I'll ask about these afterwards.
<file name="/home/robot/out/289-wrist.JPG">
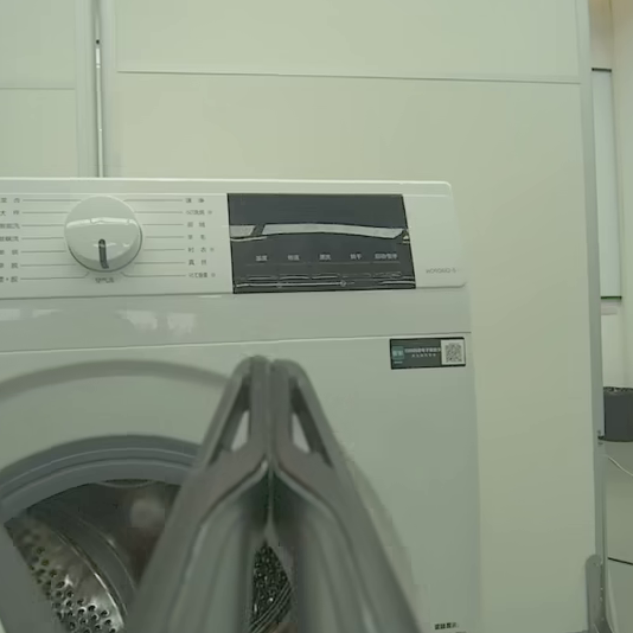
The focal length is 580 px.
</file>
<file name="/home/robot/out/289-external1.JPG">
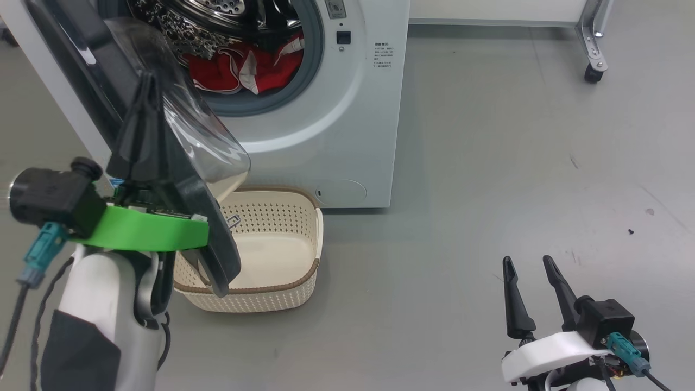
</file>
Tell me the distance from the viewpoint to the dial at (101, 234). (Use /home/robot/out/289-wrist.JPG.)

The depth is 0.389 m.

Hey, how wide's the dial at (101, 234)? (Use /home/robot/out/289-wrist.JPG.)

Probably around 0.050 m.

